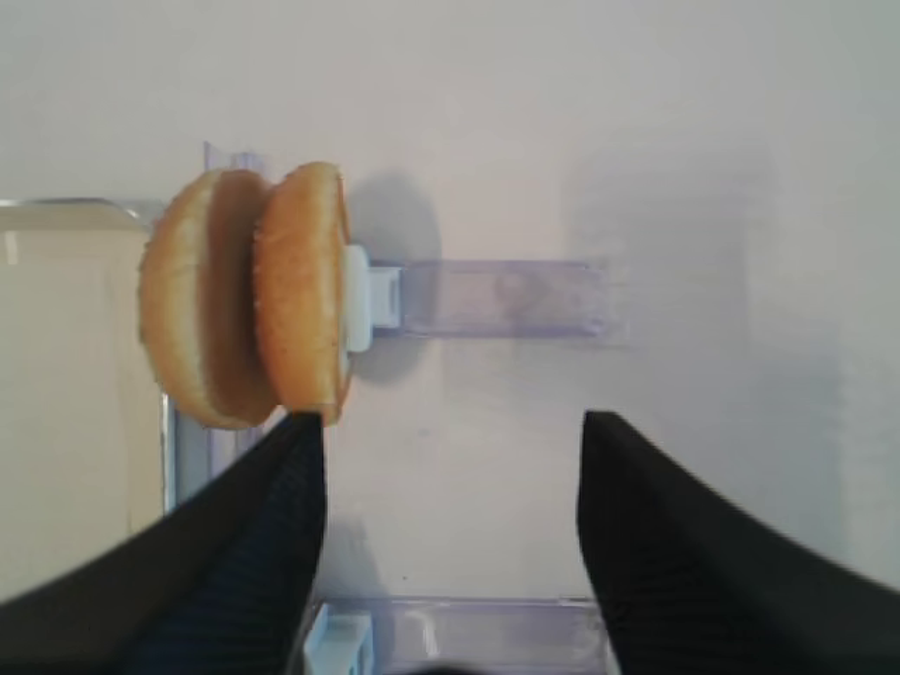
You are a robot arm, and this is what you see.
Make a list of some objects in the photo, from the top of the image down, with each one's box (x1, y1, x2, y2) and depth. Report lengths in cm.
- bread bun: [253, 162, 350, 425], 20.6 cm
- bread bun: [139, 170, 277, 429], 20.4 cm
- beige tray: [0, 200, 174, 598], 30.6 cm

